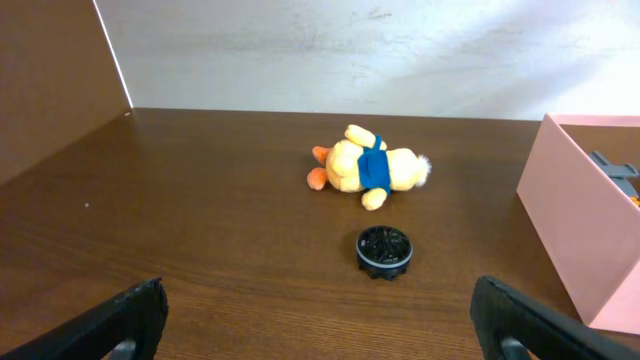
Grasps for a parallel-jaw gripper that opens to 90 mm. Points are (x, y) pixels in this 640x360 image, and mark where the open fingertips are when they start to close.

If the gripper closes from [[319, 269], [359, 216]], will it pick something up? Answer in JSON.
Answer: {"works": false, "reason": "misses"}

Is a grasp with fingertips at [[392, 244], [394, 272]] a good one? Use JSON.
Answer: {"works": false, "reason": "too_narrow"}

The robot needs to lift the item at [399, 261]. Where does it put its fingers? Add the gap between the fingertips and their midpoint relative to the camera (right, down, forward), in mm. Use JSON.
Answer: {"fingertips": [[345, 252], [422, 262]], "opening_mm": 73, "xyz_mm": [60, 74, 313]}

